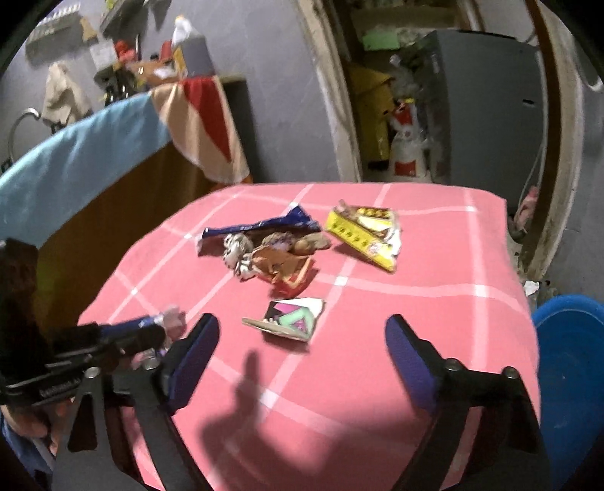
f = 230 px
Checking the spot at <422, 225> against the spot at <419, 397>, the one with less depth is the spot at <419, 397>.
In the real scene, the spot at <422, 225> and the spot at <419, 397> are separated by 0.17 metres, point to point.
The actual distance between the spot at <158, 378> and the spot at <131, 250> is close to 0.30 metres.
